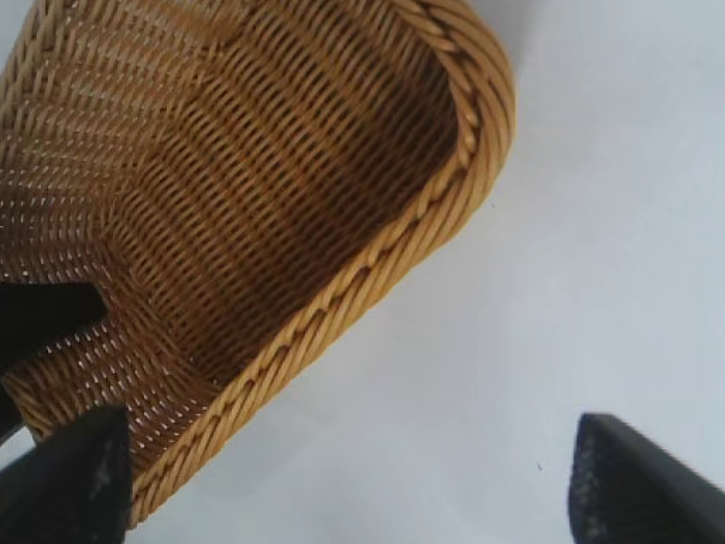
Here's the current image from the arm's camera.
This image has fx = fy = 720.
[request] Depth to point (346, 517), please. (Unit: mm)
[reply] about 333 millimeters
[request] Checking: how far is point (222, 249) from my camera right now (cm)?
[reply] about 33.5 centimeters
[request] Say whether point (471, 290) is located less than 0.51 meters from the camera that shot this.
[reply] yes
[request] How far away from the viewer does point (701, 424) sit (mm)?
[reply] about 248 millimeters
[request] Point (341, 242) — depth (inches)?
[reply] about 11.9 inches
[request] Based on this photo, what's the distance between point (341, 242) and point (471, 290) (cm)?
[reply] about 5.8 centimeters
